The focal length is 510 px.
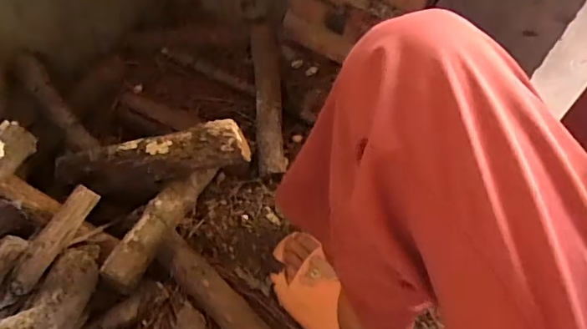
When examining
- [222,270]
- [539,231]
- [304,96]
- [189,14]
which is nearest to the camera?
[539,231]

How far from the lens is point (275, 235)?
83.2cm

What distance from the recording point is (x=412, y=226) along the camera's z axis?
38.4 centimetres

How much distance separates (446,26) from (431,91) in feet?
0.23

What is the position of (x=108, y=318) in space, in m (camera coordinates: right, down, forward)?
(-0.255, 0.213, 0.701)

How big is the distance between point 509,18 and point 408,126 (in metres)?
0.61

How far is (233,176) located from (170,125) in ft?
0.49

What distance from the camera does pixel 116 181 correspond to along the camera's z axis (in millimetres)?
761

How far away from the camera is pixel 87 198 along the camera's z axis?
2.189 ft

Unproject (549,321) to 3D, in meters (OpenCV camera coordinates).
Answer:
(0.169, 0.103, 0.335)

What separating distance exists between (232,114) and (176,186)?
0.961ft

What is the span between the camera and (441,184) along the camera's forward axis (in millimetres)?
355

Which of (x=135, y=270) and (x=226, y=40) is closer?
(x=135, y=270)

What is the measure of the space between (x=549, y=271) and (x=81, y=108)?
2.804 feet

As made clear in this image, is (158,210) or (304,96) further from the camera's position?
(304,96)

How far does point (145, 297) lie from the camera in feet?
2.34

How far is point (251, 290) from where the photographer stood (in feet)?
2.44

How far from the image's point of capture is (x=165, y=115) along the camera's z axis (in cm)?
91.7

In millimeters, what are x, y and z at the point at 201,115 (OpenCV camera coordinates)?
(-177, -94, 975)

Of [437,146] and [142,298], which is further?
[142,298]

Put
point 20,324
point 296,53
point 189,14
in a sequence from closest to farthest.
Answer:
point 20,324, point 296,53, point 189,14

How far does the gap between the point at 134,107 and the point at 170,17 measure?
1.328 feet

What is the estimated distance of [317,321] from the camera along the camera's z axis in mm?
747
